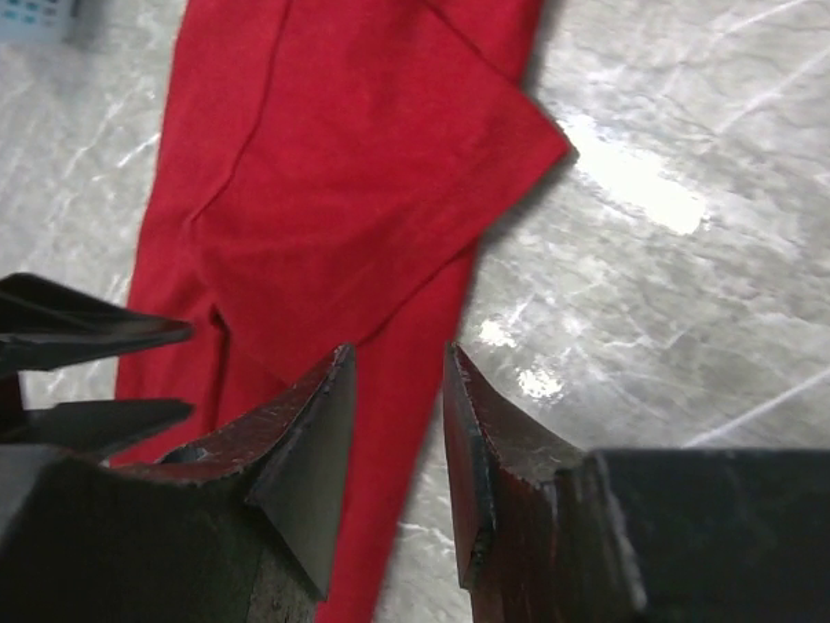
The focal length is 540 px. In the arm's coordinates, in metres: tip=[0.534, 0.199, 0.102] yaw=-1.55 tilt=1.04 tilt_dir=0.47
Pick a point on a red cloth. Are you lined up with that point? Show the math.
Red cloth: at (353, 130)
Where the gripper would land if it went straight down: (528, 339)
Offset right in the picture ~ -0.086 m
Offset up in the picture ~ 0.097 m
Picture right, in the arm's axes = (cos(yaw), sin(yaw)) = (cos(-1.55), sin(-1.55)) = (0.021, -1.000)
Picture up, in the arm's axes = (-sin(yaw), cos(yaw)) = (1.000, 0.021)
Move = offset right * picture right + offset up * picture up = -0.086 * (0.021, -1.000) + 0.097 * (1.000, 0.021) = (0.095, 0.088) m
Goal = tip + move = (0.534, 0.199) + (0.095, 0.088) = (0.629, 0.287) m
Distance to move = sqrt(0.095**2 + 0.088**2) = 0.129 m
Lined up (within 0.02 m)? 0.129 >= 0.02, so no
